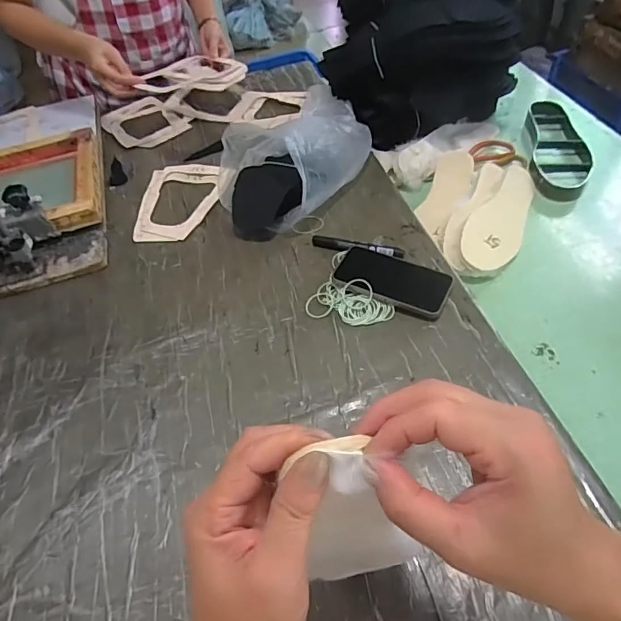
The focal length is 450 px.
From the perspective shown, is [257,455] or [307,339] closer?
[257,455]

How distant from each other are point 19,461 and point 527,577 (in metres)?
0.566

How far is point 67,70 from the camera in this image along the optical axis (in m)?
1.063

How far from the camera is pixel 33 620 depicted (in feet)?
1.425

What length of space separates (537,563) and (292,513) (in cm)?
10.6

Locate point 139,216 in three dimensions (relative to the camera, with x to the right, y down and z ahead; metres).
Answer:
(-0.306, -0.169, 0.816)

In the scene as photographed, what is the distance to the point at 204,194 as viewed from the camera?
830 mm

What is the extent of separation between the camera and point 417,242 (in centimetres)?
69.0

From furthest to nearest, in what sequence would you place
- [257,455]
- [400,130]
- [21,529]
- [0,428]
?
1. [400,130]
2. [0,428]
3. [21,529]
4. [257,455]

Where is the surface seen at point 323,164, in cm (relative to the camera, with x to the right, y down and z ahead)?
(2.0, -23.1, 71.6)

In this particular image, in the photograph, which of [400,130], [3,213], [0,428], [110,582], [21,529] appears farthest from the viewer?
[400,130]

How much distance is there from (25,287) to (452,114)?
80.4cm

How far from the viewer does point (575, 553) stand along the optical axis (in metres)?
0.193

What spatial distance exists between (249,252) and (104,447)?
0.348 metres

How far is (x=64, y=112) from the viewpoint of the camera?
1.044 m

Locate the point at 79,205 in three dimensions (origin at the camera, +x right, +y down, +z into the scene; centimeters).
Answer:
(-39.0, -17.7, 76.7)

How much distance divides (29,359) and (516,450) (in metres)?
0.656

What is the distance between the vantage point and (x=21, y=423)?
0.574m

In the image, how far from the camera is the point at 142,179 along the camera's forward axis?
886mm

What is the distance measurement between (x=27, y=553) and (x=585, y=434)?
62.8cm

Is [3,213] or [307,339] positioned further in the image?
[3,213]

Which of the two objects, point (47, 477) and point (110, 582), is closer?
point (110, 582)

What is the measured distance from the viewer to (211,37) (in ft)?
3.486
